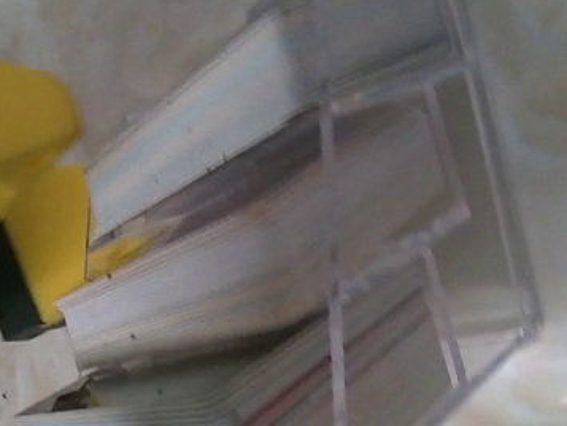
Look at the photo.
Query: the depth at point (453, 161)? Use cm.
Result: 14.9 cm.
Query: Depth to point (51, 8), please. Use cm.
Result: 34.0 cm.
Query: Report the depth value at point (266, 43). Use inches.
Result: 4.6 in.
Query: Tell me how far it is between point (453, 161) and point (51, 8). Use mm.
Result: 269 mm.
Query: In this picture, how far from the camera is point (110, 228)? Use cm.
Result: 16.8 cm.
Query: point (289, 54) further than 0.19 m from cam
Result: No.
